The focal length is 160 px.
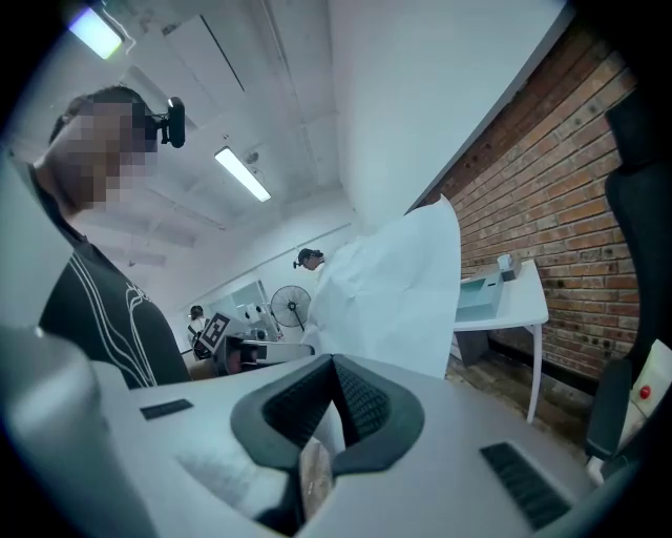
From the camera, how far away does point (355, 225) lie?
10.070 feet

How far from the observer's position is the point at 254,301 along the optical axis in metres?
3.390

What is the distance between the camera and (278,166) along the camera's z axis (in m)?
2.177

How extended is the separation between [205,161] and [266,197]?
110.7 cm

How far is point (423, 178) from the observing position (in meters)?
0.937

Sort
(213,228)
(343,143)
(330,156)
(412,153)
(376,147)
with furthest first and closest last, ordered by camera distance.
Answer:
(213,228)
(330,156)
(343,143)
(376,147)
(412,153)

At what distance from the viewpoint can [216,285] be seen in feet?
10.736

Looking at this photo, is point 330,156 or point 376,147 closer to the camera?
point 376,147

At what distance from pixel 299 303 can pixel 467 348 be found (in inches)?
104.03

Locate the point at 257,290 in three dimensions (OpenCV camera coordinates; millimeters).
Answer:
(-1789, 446, 3382)

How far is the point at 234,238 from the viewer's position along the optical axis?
3258 mm

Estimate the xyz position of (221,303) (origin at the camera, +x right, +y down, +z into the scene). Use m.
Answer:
(-2.869, 0.800, 3.403)

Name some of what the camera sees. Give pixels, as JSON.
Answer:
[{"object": "sheet", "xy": [393, 299]}]

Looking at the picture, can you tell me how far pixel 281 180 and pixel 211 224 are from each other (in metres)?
1.934

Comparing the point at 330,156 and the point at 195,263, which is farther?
the point at 195,263

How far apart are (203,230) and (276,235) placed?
6.050 ft

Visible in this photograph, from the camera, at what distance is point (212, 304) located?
3399 mm

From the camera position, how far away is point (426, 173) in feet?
2.910
